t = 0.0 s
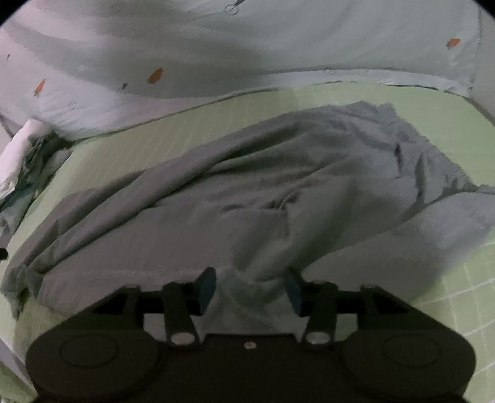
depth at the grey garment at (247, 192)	0.289 m.
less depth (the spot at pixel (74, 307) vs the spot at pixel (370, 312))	The spot at pixel (370, 312).
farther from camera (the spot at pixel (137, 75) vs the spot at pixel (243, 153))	The spot at pixel (137, 75).
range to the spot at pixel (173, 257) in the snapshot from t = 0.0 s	0.252 m.
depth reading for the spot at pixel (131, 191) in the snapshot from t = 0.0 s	0.327 m.
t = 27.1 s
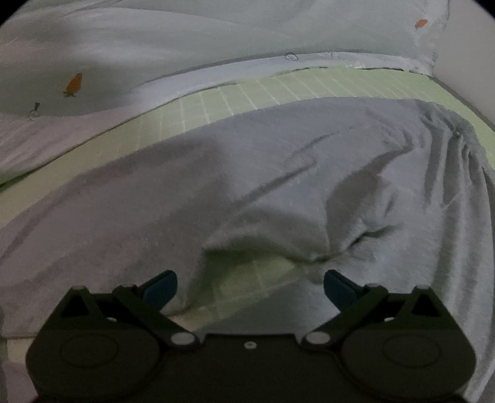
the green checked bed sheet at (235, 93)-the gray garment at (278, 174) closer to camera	The gray garment.
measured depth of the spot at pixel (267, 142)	0.261 m.
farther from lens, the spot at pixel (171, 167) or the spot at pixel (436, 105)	The spot at pixel (436, 105).
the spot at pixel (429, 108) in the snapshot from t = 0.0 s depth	0.367 m.
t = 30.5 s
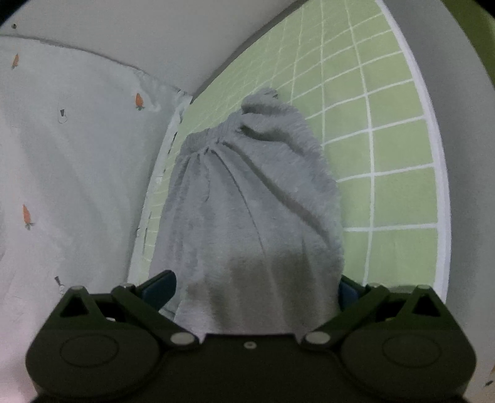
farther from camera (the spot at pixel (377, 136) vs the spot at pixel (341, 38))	The spot at pixel (341, 38).
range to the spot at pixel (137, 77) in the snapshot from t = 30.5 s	0.589 m.
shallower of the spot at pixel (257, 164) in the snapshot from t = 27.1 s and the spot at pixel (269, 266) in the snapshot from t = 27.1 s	The spot at pixel (269, 266) in the snapshot from t = 27.1 s.
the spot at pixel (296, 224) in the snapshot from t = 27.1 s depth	0.192 m.
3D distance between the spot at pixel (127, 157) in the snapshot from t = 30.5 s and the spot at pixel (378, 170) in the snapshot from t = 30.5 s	0.661 m.
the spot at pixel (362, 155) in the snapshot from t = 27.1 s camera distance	0.237 m.
